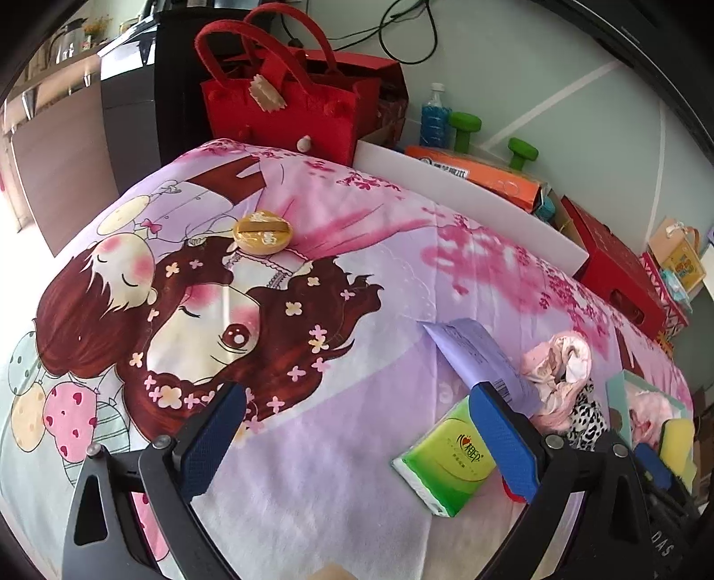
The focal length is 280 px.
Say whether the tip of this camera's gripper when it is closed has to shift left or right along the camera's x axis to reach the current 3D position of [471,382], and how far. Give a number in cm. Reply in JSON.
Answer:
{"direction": "right", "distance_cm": 7.1}

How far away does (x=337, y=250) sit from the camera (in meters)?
0.238

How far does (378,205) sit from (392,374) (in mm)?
206

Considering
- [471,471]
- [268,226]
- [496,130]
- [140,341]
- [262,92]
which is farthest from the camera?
[496,130]

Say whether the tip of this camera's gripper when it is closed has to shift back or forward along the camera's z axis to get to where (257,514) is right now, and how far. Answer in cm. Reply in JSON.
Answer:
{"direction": "back", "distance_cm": 2.4}

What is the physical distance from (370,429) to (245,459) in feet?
0.240

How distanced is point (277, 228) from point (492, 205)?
29.5 centimetres

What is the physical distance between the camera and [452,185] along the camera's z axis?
341 millimetres

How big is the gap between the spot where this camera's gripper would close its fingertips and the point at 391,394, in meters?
0.045

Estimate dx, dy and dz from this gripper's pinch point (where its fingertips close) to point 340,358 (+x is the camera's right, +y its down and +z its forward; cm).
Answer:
(-0.9, -0.2, 4.4)

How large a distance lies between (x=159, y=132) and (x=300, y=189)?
0.341 meters

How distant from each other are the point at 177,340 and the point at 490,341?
22.0cm

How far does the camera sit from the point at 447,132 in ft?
1.605

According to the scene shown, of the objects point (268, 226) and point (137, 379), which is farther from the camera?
point (268, 226)

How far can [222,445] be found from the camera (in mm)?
81

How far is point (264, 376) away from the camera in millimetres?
157

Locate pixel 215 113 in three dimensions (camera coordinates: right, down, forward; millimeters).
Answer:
(-246, -341, 345)

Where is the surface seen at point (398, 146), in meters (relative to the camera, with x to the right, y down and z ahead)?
(0.101, -0.380, 0.562)

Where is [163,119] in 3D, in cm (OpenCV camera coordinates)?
(-34.2, -33.6, 31.0)

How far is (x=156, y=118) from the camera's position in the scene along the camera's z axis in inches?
11.63

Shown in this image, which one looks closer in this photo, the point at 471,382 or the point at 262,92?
the point at 471,382

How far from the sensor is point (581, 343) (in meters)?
0.151

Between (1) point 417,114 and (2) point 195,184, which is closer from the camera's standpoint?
(2) point 195,184

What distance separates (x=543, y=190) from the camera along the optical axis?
1.037ft

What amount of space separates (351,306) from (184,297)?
0.412 ft

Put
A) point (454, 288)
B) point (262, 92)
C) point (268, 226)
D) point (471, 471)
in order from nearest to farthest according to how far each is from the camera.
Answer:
point (471, 471)
point (268, 226)
point (454, 288)
point (262, 92)

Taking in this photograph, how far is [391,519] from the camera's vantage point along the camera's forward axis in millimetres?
117
